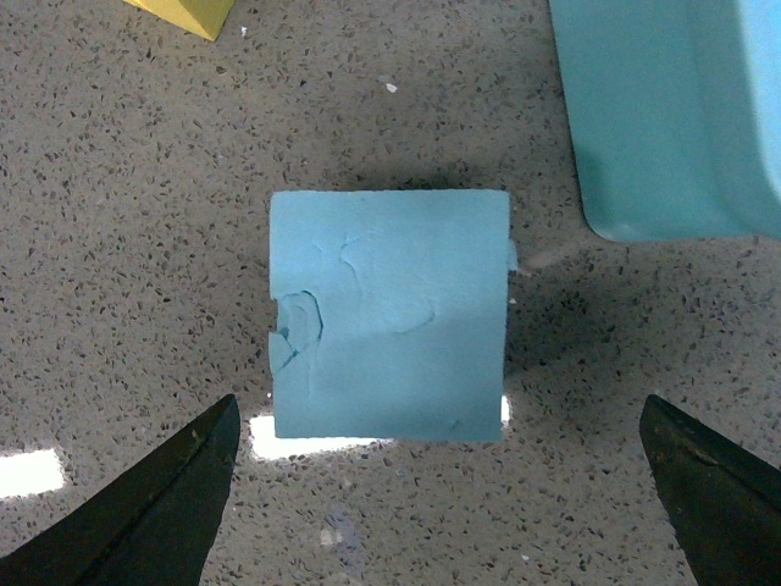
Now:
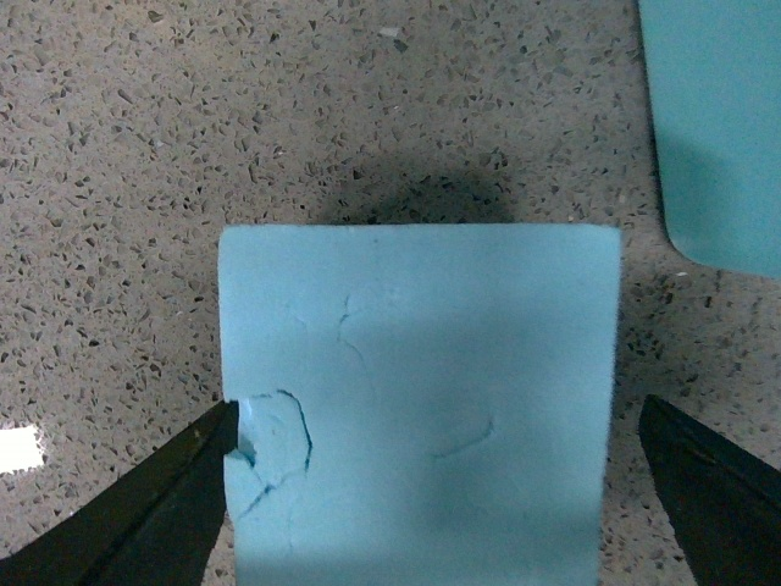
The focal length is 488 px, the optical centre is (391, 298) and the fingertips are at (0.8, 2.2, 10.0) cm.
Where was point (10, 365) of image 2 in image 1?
[106, 316]
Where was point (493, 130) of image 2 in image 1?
[457, 145]
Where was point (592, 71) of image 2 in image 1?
[528, 104]
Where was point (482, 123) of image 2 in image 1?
[449, 141]
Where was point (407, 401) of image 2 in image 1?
[382, 297]
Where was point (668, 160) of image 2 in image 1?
[580, 164]
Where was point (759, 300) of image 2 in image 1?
[659, 269]
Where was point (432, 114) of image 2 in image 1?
[413, 134]
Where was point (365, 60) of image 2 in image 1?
[366, 98]
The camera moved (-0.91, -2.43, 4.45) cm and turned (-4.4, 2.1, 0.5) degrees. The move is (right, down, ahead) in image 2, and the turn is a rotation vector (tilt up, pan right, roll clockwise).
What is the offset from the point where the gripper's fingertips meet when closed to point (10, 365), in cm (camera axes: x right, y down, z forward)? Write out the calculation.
In image 1: (106, 316)
Lens distortion: small
With the camera's turn undone = (106, 316) rotated by (4.4, -2.1, -0.5) degrees = (82, 281)
Disparity in y = 281 - 365 = -84 px
Pixels from centre = 281 - 298 = -17 px
Depth = (focal length * move down - pixels from centre * move ahead) / disparity = (488 * (-2.43) - (-17) * 4.45) / (-84) = (-1185.84 - (-75.65)) / (-84) = -1110.19 / (-84) = 13.2 cm
Right of the camera ~ -10.5 cm
Down from the camera ~ 1.8 cm
From the fingertips = (right, down, depth) - fingertips = (-10.5, 1.8, 13.2) - (0.8, 2.2, 10.0) = (-11.3, -0.4, 3.2) cm
Between the fingers? no
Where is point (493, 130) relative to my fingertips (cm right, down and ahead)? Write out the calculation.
In image 1: (457, 145)
Lens distortion: small
With the camera's turn undone = (457, 145) rotated by (4.4, -2.1, -0.5) degrees = (439, 103)
Disparity in x = 439 - 493 = -54 px
Pixels from centre = 439 - 391 = 48 px
Depth = (focal length * move right - pixels from centre * move ahead) / disparity = (488 * (-0.91) - 48 * 4.45) / (-54) = (-444.08 - 213.6) / (-54) = -657.68 / (-54) = 12.2 cm
Right of the camera = (x - centre x) * depth / focal length = (493 - 391) * 12.2 / 488 = 2.5 cm
Down from the camera = (y - centre y) * depth / focal length = (130 - 298) * 12.2 / 488 = -4.2 cm
From the fingertips = (right, down, depth) - fingertips = (2.5, -4.2, 12.2) - (0.8, 2.2, 10.0) = (1.7, -6.4, 2.2) cm
Between the fingers? no
